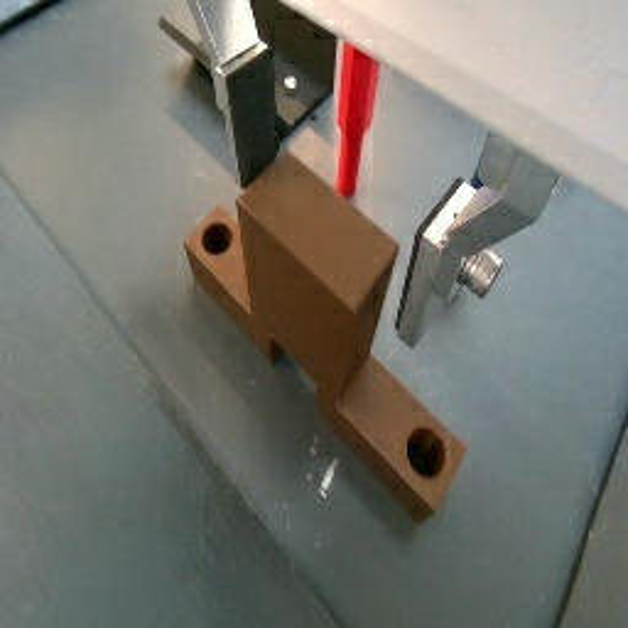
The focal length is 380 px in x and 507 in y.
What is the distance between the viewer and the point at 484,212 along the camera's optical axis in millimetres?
95

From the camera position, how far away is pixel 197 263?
0.236 metres

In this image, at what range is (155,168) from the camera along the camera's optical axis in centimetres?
29.7

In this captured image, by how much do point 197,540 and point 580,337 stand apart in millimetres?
248

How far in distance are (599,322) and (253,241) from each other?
0.237 metres

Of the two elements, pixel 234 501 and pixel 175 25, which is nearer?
pixel 234 501

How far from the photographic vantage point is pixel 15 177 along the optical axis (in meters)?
0.291

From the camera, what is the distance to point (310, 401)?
8.99 inches

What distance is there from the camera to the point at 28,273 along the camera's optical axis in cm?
22.3

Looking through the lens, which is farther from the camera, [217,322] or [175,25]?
[175,25]

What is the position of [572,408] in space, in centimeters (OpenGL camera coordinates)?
(16.0, -4.3, -22.9)

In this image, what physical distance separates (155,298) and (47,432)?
10.1 centimetres

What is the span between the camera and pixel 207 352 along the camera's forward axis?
23.9cm

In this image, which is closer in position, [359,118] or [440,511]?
[440,511]

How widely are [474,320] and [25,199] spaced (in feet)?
1.078

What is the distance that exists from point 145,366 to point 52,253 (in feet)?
0.284

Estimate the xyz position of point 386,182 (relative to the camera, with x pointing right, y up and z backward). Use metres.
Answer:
(0.061, 0.076, -0.295)

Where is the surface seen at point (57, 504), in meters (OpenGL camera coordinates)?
(-0.097, -0.056, -0.148)

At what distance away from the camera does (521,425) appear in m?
0.224

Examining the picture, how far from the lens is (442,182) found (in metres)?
0.296

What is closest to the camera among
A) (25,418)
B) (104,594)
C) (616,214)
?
(104,594)

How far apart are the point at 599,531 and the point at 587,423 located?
0.163 ft

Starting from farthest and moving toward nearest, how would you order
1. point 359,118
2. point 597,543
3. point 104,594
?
point 359,118
point 597,543
point 104,594
